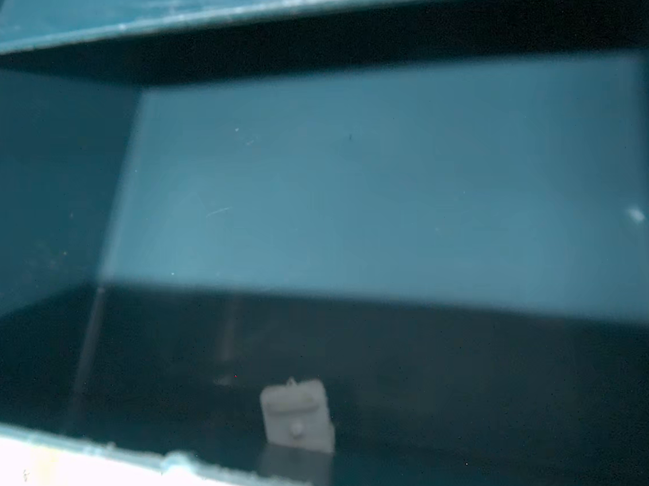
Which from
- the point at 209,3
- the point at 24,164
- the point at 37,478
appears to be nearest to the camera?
the point at 209,3

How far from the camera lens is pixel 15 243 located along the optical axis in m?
0.101

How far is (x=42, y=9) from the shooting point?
0.288ft

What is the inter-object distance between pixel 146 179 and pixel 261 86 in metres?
0.051

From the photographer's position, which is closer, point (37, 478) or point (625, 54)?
point (625, 54)

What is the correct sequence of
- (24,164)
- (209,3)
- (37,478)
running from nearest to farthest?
(209,3) → (24,164) → (37,478)

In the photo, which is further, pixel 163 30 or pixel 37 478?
pixel 37 478

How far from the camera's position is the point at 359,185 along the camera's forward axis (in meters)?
0.119

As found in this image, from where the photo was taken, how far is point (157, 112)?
0.140 m

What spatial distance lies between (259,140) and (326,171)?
2.6cm

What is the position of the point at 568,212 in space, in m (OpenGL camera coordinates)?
(0.063, 0.007, -0.107)

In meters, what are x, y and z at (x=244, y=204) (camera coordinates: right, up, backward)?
(-0.026, 0.011, -0.123)

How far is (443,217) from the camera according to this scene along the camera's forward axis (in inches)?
4.39

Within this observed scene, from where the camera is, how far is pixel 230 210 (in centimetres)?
12.4

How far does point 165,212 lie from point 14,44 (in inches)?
2.28

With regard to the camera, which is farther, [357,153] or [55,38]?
[357,153]

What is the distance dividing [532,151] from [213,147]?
0.319 feet

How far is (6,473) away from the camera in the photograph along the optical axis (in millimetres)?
275

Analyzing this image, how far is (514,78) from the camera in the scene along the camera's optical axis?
0.120 meters

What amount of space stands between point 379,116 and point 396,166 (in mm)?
17

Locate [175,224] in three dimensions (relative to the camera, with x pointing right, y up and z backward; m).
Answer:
(-0.050, 0.006, -0.126)

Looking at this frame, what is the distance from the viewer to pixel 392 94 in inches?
4.94

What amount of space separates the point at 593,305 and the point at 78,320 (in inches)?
5.82
